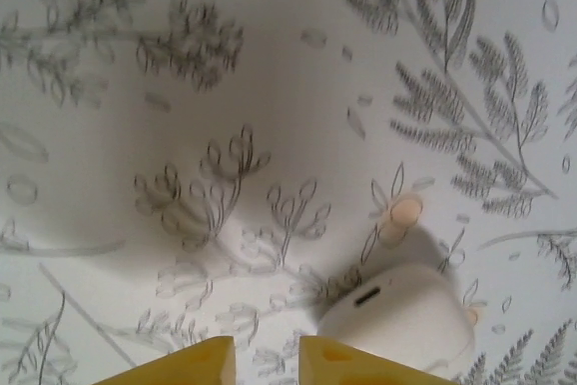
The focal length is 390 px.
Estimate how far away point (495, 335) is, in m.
0.15
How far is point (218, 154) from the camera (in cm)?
9.8
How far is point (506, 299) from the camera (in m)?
0.14
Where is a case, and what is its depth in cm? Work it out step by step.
Location: (397, 320)
Opposite edges: (351, 293), (473, 336)
Size in pixels = √((473 − 351)² + (336 − 293)²) = 129 px
True size ≈ 3.9 cm
Distance = focal length × true size / size in pixels = 390 × 3.9 / 129 = 11.8 cm
